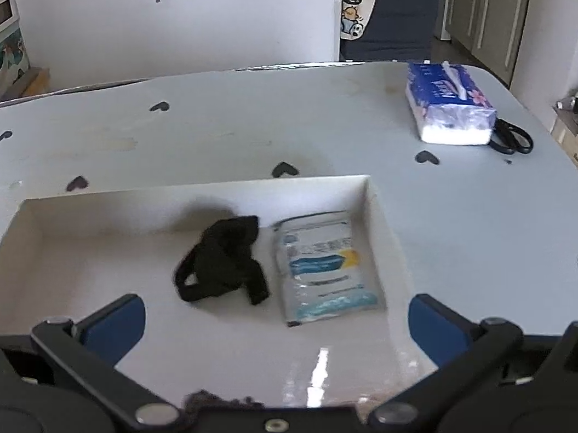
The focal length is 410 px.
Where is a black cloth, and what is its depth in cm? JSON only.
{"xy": [223, 267], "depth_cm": 28.7}
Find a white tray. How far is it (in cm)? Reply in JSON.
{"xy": [373, 205], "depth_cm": 32.2}
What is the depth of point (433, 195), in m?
0.383
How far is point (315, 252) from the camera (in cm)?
32.0
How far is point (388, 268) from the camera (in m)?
0.289
